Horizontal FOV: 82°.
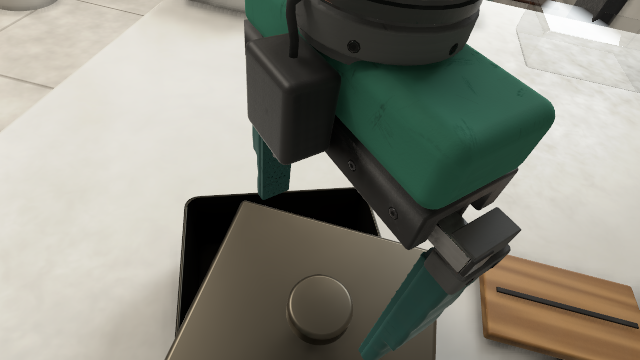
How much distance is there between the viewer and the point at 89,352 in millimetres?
410

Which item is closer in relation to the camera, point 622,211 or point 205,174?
point 205,174

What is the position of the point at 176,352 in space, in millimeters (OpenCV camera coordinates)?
(-120, 145, 310)

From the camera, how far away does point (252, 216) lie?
40.8 centimetres

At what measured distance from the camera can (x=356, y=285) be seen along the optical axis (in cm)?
37.0

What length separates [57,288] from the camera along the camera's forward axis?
451 mm

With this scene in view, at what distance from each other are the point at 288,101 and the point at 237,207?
14.09 inches

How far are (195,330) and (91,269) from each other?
23.5cm

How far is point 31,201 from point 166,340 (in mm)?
295

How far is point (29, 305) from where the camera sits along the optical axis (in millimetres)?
434

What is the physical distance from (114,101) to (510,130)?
0.733 metres

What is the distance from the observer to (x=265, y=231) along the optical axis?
0.397 m

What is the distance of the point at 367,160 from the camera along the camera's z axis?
127 mm

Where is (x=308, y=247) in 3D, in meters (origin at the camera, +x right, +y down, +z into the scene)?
(-0.012, 0.071, 0.391)

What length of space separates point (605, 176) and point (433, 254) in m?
0.777

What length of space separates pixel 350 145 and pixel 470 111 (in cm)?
4.4

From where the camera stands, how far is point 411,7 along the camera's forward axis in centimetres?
9.9

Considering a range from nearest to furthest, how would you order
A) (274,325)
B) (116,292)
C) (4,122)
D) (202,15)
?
(274,325) → (116,292) → (202,15) → (4,122)

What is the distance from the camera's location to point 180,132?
2.128 ft

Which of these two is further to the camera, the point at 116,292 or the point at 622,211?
the point at 622,211

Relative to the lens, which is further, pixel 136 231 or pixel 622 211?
pixel 622 211

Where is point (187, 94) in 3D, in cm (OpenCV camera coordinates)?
(-25.7, -16.6, 71.8)

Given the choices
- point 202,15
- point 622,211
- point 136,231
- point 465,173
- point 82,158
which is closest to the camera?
point 465,173
